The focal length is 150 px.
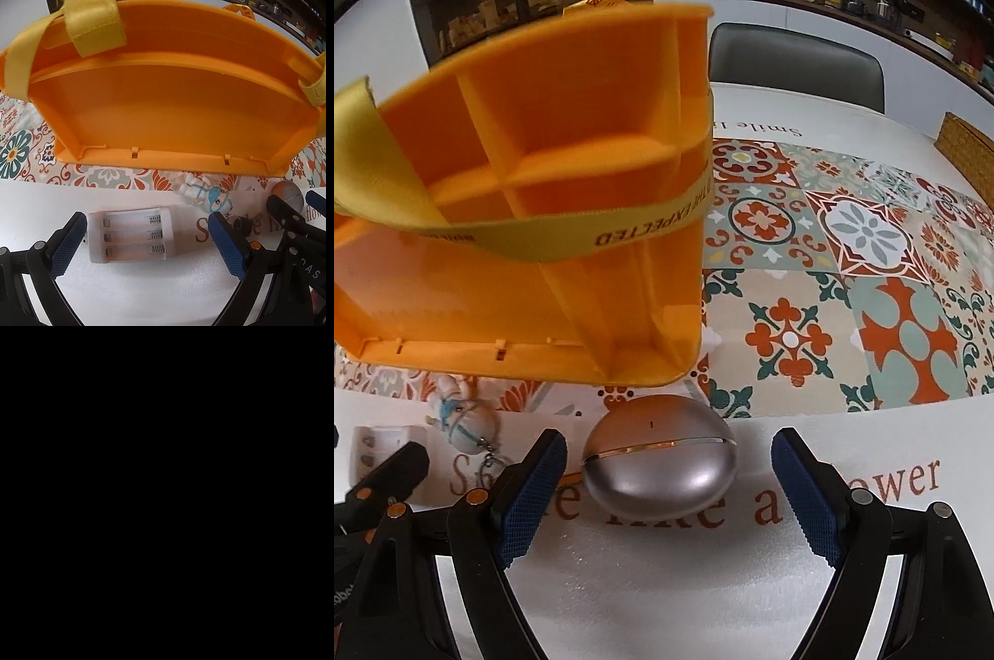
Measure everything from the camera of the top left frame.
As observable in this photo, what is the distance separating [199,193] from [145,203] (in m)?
0.052

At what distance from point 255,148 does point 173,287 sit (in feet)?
0.507

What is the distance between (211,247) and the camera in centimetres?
12.7

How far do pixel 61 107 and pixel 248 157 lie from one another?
0.183 meters

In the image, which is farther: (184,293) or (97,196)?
(97,196)

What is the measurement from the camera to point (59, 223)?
0.126 metres

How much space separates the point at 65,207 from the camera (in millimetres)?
134

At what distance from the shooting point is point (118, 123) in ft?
0.383

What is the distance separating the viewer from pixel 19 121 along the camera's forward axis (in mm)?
194

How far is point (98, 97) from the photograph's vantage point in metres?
0.091

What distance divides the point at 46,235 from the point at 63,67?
0.161 meters

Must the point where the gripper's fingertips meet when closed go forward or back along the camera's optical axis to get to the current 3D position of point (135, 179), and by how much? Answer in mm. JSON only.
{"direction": "forward", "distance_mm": 27}

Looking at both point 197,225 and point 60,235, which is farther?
point 197,225

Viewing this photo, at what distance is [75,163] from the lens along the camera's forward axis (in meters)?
0.143

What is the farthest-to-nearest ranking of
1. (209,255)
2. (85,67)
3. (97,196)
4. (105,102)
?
(97,196)
(209,255)
(105,102)
(85,67)

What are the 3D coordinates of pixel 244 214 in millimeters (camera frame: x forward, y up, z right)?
(143, -54, 89)

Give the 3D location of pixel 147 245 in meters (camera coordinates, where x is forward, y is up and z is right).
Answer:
(0.120, -0.071, -0.012)

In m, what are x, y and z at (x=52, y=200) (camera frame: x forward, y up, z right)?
(0.136, -0.041, -0.123)

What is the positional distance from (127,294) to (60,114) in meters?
0.168

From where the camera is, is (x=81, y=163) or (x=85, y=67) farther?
(x=81, y=163)

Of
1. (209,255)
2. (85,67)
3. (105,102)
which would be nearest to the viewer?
(85,67)

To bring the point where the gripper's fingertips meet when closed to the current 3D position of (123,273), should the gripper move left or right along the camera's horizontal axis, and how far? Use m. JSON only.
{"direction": "left", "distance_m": 0.021}

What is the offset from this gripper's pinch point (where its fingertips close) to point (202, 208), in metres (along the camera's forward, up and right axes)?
(0.017, -0.003, 0.053)

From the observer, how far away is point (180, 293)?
0.104m

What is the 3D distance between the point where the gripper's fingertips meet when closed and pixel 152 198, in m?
0.021

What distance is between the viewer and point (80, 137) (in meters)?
0.132

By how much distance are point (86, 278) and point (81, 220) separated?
0.071m
